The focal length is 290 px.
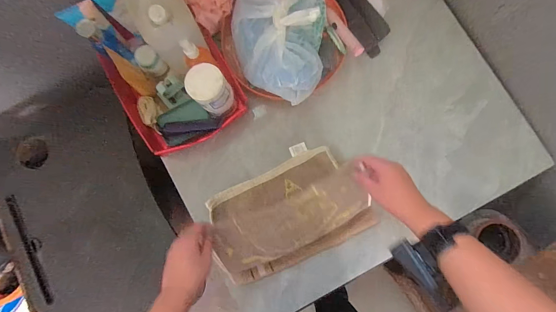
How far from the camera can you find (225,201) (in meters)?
0.66

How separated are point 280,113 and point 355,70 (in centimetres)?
20.8

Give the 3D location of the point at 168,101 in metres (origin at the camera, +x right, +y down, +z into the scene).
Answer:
(-0.260, -0.129, 0.691)

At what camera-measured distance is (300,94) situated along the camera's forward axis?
649 mm

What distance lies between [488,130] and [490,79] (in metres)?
0.12

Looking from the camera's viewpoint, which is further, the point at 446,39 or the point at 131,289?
the point at 131,289

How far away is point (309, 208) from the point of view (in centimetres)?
53.6

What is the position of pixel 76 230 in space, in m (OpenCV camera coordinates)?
(-0.523, 0.195, 0.755)

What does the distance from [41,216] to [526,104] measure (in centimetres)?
116.6

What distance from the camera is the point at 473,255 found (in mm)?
375

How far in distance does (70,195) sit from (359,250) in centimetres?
72.7

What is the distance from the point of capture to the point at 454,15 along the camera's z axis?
72.1 cm

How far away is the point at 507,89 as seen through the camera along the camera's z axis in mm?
698

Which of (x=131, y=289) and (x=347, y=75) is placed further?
(x=131, y=289)

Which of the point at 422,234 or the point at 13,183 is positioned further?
the point at 13,183

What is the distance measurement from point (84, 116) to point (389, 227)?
2.888 ft

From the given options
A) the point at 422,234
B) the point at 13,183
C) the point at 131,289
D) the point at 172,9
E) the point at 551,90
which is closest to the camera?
the point at 422,234

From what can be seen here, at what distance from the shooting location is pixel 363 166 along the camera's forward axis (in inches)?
20.25

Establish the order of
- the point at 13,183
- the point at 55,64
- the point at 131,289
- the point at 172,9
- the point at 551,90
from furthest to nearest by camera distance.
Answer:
the point at 131,289 → the point at 55,64 → the point at 13,183 → the point at 551,90 → the point at 172,9

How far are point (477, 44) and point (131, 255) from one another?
3.640 feet

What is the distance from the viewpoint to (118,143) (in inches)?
36.40

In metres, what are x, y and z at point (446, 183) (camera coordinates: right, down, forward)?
(0.386, 0.064, 0.682)

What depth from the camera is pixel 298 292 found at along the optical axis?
2.238 ft
